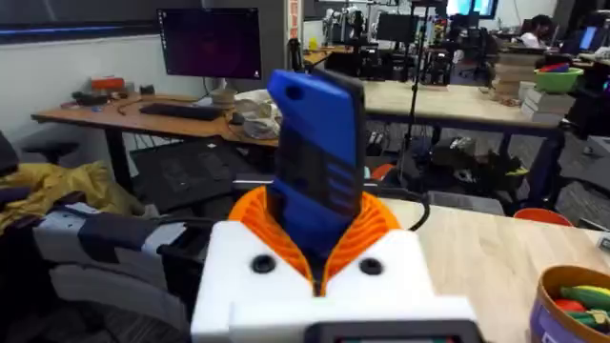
- what depth is pixel <147, 227> at
- 1.3 feet
- what depth is pixel <579, 113> at
- 12.8 feet
- what depth is pixel <207, 69> at
- 6.2 feet
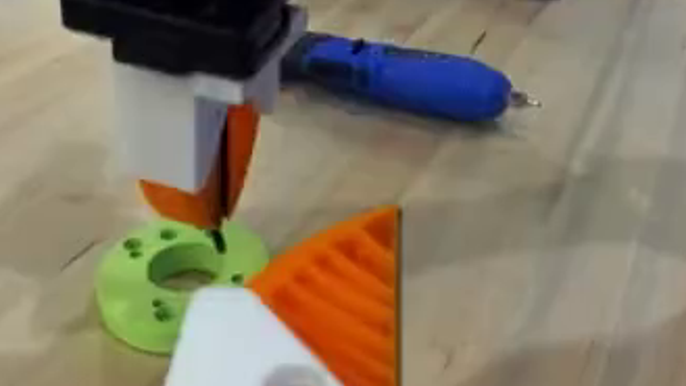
- what depth is pixel <49, 111> at
- 1.8 feet
- what depth is pixel <163, 117> at
- 0.9 feet
- what depth is pixel <340, 278> at
- 0.5 feet
